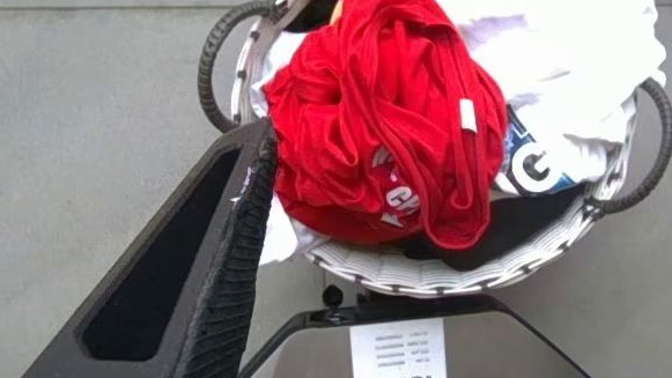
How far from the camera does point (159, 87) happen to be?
42.15 inches

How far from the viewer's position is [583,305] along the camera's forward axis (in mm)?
1117

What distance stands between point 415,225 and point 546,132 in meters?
0.16

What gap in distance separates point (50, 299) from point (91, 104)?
0.28 meters

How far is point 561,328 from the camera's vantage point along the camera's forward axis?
112.1 cm

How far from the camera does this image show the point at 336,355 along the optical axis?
84.3 centimetres

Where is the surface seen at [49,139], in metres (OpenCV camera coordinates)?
(-0.390, -0.069, 1.074)

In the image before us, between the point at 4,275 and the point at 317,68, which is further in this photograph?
the point at 4,275

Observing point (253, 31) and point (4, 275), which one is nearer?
point (253, 31)

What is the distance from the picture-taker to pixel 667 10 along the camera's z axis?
42.32 inches

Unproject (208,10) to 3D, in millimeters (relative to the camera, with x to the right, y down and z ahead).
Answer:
(-173, -245, 1054)

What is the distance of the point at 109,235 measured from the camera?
3.575 ft

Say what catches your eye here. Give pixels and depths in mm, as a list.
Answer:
- laundry basket [420,276]: 767 mm
- garment [374,110]: 631 mm

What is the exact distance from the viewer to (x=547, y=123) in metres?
0.70

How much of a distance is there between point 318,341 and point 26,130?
1.725ft

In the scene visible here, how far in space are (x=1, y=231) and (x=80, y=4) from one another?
1.088ft

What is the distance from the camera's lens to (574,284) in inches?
43.80
